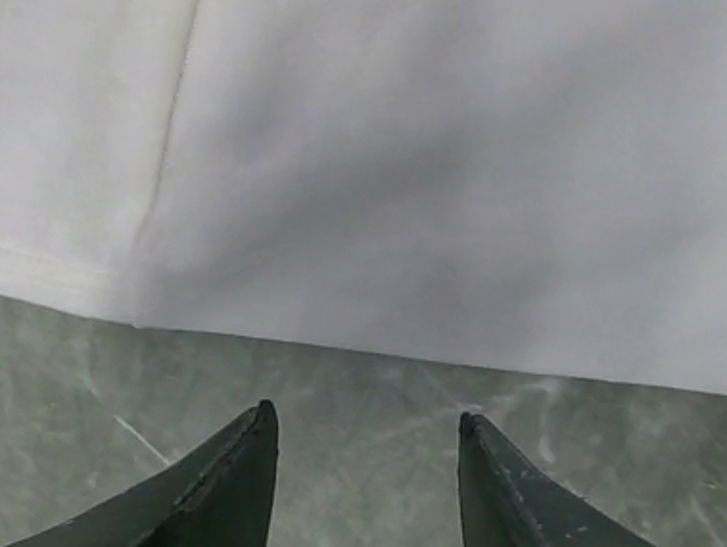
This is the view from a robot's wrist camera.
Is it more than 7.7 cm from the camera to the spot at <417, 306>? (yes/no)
yes
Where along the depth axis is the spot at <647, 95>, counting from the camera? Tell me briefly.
14.8 cm, roughly.
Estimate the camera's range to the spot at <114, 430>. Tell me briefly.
The spot at <114, 430> sits about 18.1 cm away.
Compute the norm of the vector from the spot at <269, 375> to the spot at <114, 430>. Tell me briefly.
Approximately 4.2 cm.
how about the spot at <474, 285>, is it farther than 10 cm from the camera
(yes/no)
yes
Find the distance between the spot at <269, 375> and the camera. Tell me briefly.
The camera is 17.5 cm from the spot at <269, 375>.
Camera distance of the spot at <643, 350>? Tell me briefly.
17.0 cm, roughly.
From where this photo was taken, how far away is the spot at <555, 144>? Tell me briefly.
15.2 cm.
